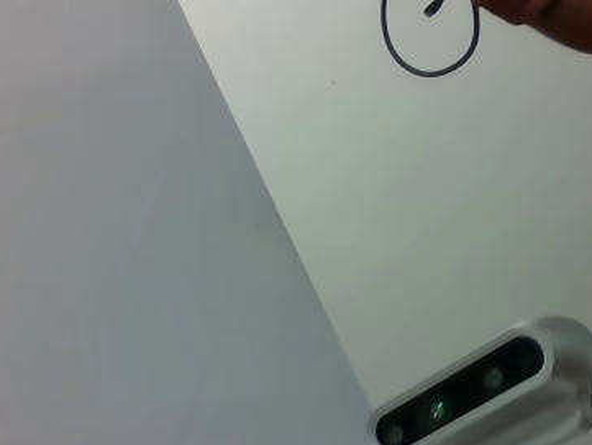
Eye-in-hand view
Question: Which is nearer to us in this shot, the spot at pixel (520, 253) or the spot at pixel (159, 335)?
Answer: the spot at pixel (159, 335)

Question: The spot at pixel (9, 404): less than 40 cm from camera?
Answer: no

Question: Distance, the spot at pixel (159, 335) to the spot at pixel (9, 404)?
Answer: 13.6 cm

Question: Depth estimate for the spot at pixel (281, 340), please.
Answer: 88.3 cm

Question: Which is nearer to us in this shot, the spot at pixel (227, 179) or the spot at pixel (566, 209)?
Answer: the spot at pixel (227, 179)

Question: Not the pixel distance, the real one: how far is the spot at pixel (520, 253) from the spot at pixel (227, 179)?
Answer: 156.0 cm

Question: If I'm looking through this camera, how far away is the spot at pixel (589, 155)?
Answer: 236.7 cm

